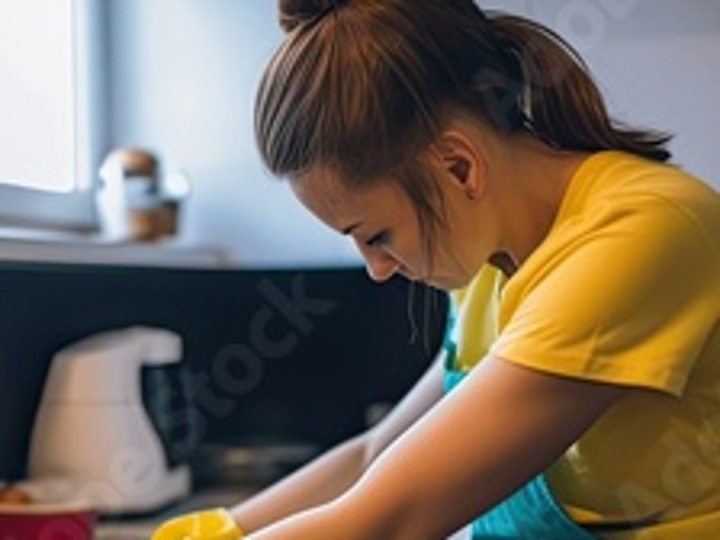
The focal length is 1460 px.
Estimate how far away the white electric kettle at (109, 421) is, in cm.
205.1
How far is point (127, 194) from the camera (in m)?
2.311
